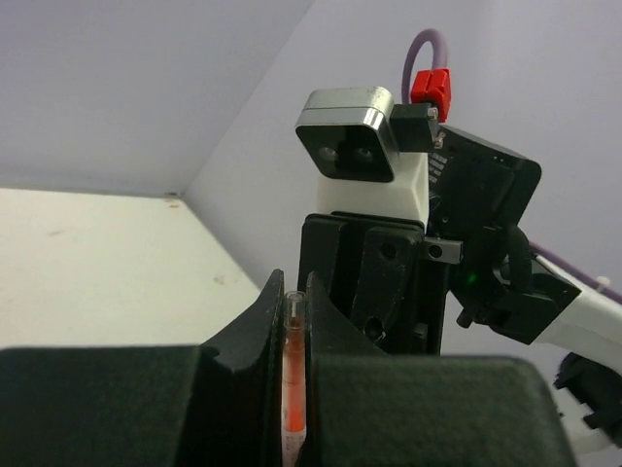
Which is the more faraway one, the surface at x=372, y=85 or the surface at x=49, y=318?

surface at x=372, y=85

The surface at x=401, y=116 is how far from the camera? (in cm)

16

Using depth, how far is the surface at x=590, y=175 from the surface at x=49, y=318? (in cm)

83

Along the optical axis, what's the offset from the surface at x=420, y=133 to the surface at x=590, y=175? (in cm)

47

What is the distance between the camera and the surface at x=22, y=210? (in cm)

56

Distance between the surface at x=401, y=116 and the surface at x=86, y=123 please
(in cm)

66

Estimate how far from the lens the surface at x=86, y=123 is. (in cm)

64

